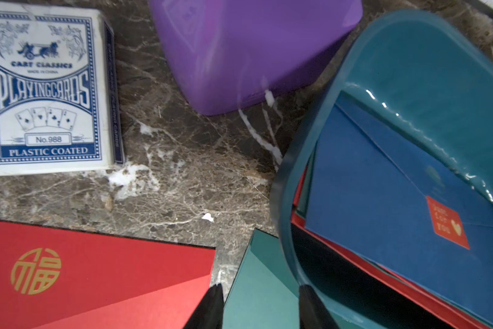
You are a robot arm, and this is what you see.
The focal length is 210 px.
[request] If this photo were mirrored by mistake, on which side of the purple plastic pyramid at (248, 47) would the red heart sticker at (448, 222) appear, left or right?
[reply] Left.
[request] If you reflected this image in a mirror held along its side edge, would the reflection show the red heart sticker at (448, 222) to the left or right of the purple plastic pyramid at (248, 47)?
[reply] Left.
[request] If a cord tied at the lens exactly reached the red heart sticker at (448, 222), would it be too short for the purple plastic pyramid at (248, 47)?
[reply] No.
